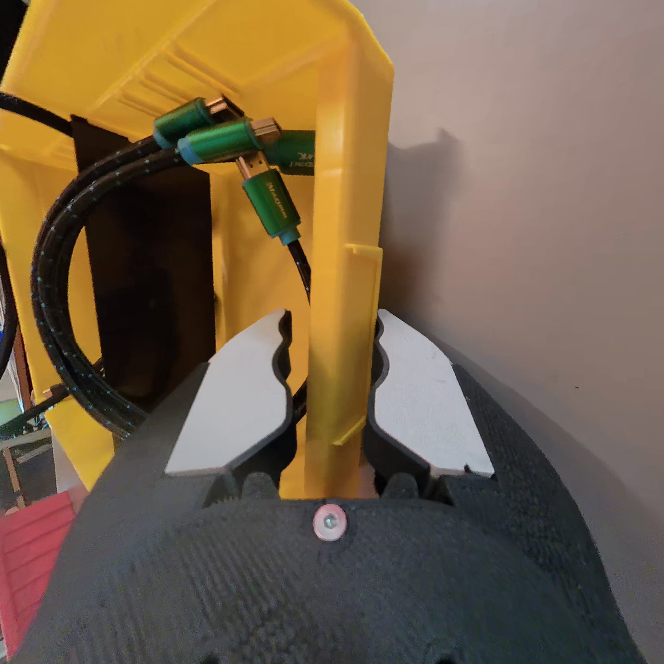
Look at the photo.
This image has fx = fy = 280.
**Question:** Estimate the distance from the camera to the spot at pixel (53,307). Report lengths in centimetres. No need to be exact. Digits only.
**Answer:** 14

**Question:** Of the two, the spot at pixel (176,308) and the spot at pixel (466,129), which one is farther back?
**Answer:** spot at pixel (176,308)

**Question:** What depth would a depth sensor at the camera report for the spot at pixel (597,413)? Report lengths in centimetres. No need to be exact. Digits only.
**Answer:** 10

